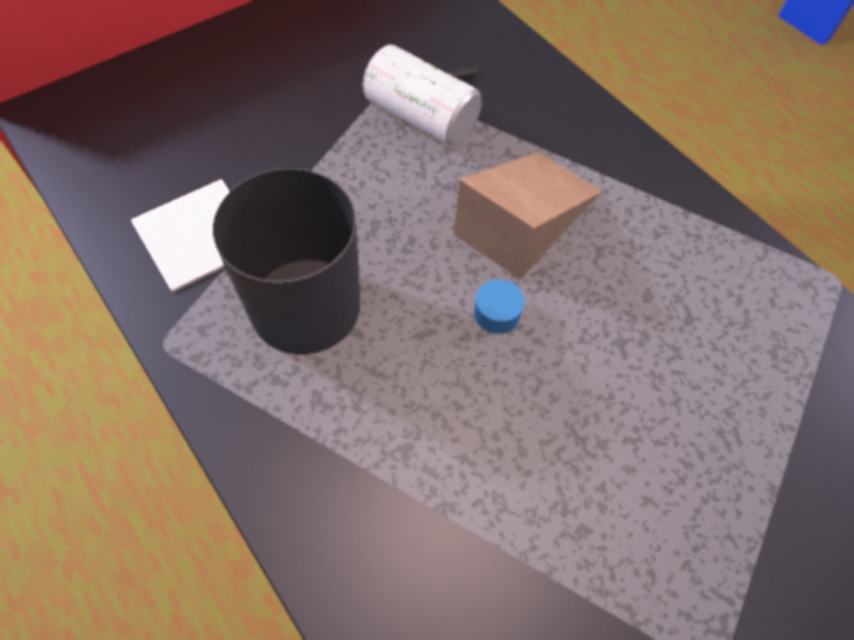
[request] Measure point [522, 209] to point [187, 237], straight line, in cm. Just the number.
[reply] 33.9
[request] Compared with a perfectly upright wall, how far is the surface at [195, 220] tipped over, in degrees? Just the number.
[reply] 90
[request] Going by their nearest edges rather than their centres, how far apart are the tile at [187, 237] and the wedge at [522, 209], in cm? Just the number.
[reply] 19.4
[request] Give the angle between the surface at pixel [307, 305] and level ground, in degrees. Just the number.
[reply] 88
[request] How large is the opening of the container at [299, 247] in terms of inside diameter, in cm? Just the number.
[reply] 11.2
